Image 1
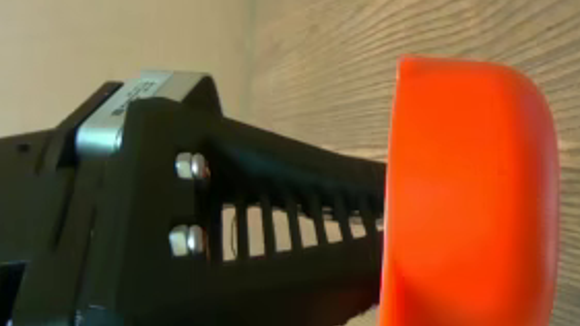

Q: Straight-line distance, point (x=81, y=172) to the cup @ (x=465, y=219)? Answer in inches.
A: Approximately 2.9 inches
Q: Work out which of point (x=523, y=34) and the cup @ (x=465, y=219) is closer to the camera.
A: The cup @ (x=465, y=219)
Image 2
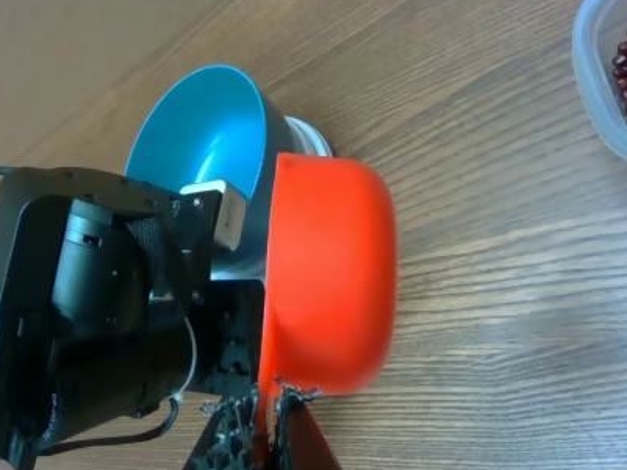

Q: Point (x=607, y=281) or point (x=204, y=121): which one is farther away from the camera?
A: Point (x=204, y=121)
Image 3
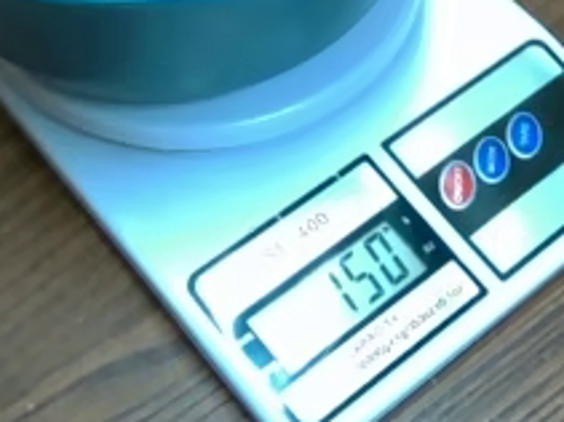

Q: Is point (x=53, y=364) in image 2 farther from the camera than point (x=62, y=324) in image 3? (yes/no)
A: No
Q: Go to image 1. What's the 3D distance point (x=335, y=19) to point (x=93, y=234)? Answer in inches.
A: Approximately 20.5 inches
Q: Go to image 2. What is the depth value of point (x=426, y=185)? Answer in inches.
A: Approximately 14.6 inches
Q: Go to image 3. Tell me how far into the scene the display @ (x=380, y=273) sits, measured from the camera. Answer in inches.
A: Approximately 9.7 inches
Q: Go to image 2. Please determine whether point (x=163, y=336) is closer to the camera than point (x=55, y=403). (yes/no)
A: No
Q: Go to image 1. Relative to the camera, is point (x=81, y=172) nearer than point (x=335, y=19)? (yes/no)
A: Yes
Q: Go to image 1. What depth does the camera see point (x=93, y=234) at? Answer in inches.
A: Approximately 4.4 inches
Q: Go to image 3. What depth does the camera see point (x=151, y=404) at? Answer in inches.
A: Approximately 9.8 inches
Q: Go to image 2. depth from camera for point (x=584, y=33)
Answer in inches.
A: Approximately 10.1 inches
